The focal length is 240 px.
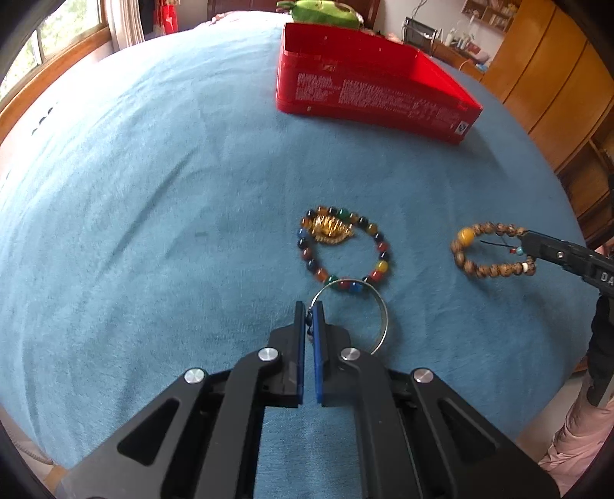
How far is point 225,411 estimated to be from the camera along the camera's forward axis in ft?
0.17

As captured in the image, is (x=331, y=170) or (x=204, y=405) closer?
(x=204, y=405)

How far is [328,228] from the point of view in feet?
0.52

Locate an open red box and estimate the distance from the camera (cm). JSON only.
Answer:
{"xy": [368, 96], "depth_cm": 19.2}

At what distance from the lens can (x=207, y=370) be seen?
11.2 centimetres

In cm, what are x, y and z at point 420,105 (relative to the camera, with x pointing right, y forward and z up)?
(12.2, 19.7, 15.8)

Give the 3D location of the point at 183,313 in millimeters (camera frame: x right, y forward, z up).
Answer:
(-73, 122, -36)

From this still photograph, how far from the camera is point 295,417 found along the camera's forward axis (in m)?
0.11

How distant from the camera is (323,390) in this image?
0.217ft

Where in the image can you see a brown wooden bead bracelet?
(487, 250)

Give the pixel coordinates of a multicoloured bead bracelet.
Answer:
[343, 250]

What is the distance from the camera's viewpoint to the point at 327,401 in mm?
66

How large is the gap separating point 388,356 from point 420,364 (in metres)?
0.03

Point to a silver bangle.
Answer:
(378, 318)

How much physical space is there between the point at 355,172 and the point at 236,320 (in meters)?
0.14

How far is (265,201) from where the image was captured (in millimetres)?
161

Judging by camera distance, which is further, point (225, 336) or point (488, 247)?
point (488, 247)

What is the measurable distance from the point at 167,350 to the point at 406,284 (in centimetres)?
16.0

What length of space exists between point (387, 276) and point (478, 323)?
0.10m

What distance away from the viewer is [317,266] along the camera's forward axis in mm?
147

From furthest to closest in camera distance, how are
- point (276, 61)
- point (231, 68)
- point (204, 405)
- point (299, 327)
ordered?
point (276, 61), point (231, 68), point (299, 327), point (204, 405)
